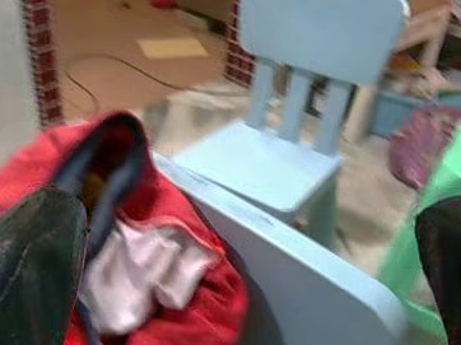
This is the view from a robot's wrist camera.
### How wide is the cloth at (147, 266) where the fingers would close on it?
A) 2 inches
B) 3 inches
B) 3 inches

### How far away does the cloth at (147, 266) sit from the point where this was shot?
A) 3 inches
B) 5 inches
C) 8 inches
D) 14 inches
D) 14 inches

